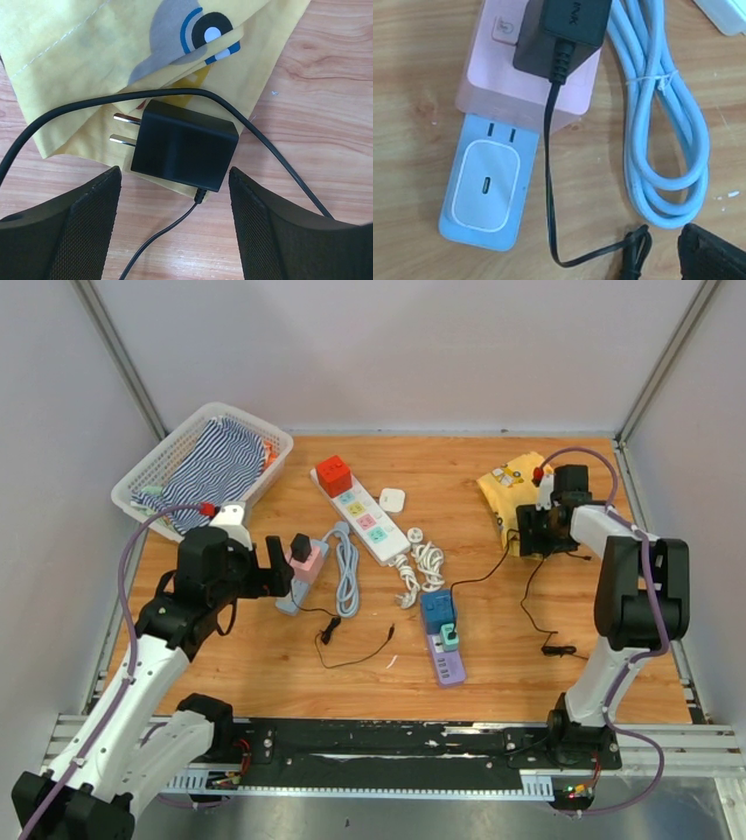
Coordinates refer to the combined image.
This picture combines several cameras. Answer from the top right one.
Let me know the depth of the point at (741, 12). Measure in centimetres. The depth is 34.5 centimetres.
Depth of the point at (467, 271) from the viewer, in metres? 0.301 metres, roughly.
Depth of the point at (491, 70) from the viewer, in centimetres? Estimated at 23.4 centimetres.
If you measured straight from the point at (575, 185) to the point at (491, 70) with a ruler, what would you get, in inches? 4.6 inches
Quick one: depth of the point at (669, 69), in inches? It's roughly 12.9 inches from the lens.
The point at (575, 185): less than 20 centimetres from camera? Nope
